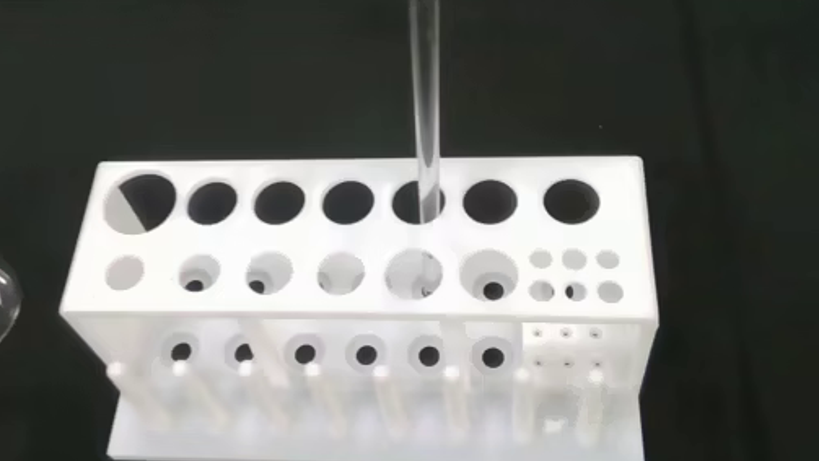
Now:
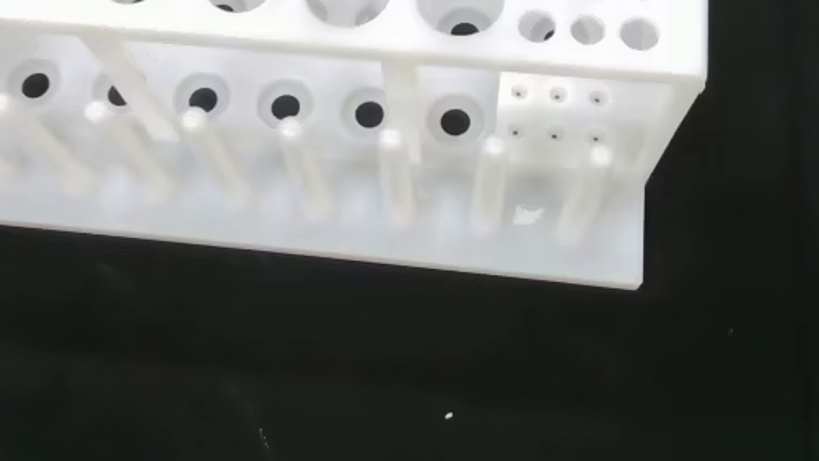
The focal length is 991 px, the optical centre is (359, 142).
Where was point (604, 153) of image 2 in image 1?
[600, 376]
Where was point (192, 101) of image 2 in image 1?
[297, 355]
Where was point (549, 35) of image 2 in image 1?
[550, 296]
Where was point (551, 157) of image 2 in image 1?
[565, 379]
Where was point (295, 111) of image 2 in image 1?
[374, 357]
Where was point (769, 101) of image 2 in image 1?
[722, 327]
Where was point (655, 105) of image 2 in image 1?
[633, 337]
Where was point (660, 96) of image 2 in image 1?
[634, 332]
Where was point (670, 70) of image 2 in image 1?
[633, 316]
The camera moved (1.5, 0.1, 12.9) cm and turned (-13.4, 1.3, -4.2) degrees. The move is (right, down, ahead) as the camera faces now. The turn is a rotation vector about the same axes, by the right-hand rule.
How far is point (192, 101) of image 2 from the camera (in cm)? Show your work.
Same point in image 1: (297, 355)
Lens distortion: small
Corrected for the turn = (297, 355) rotated by (13.4, -1.3, 4.2) degrees = (269, 115)
Shift in x = 269 − 192 = 77 px
Pixels from centre = 269 − 359 = -90 px
Depth = (focal length × move right − pixels from centre × move ahead) ÷ shift = (991 × 1.5 − (-90) × 12.9) ÷ 77 = (1486.5 − (-1161)) ÷ 77 = 2647.5 ÷ 77 = 34.4 cm
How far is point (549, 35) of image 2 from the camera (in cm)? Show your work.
Same point in image 1: (550, 296)
Lens distortion: small
Corrected for the turn = (550, 296) rotated by (13.4, -1.3, 4.2) degrees = (522, 75)
Shift in y = 75 − 35 = 40 px
Pixels from centre = 75 − 142 = -67 px
Depth = (focal length × move down − pixels from centre × move ahead) ÷ shift = (991 × 0.1 − (-67) × 12.9) ÷ 40 = (99.1 − (-864.3)) ÷ 40 = 963.4 ÷ 40 = 24.1 cm
